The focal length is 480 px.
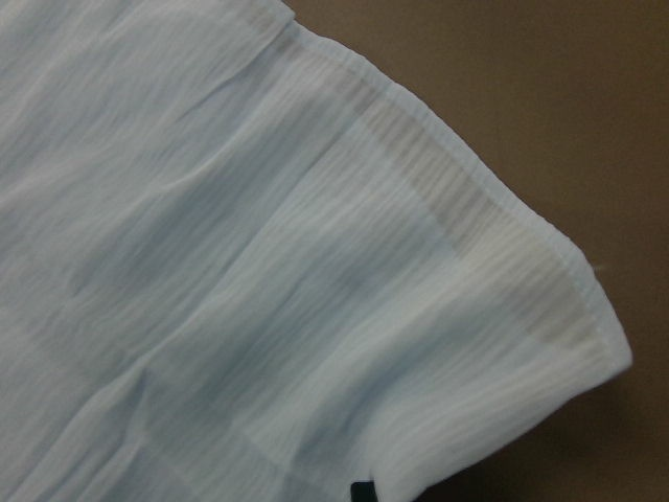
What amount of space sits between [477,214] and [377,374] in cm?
7.1

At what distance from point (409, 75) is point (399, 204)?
0.183 ft

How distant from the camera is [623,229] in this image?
0.176m

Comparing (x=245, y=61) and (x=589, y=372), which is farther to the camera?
(x=245, y=61)

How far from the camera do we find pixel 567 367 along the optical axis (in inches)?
6.21

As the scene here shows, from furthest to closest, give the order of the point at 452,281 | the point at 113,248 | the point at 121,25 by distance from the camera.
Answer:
the point at 121,25
the point at 113,248
the point at 452,281

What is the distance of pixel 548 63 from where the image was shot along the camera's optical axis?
0.630ft

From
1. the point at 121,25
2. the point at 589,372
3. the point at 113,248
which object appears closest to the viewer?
the point at 589,372

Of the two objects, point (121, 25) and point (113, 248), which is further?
point (121, 25)

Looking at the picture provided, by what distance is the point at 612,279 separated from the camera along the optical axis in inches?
6.84

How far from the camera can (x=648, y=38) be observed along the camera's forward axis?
18.7cm

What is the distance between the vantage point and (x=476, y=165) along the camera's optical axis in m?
0.188

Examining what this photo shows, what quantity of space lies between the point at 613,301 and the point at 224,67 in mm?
184

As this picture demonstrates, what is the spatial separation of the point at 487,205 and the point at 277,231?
0.273 ft

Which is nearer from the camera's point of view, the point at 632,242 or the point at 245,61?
the point at 632,242

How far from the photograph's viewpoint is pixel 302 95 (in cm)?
20.6

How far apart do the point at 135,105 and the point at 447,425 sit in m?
0.187

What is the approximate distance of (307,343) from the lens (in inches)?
7.29

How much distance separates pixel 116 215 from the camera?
0.681 feet

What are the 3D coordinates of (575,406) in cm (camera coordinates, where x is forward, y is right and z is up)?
(16.8, 8.4, -5.5)

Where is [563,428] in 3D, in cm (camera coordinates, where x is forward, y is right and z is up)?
(16.8, 7.9, -6.2)

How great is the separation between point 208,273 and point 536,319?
0.410ft

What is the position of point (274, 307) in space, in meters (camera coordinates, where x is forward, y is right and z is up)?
(0.190, -0.024, -0.023)
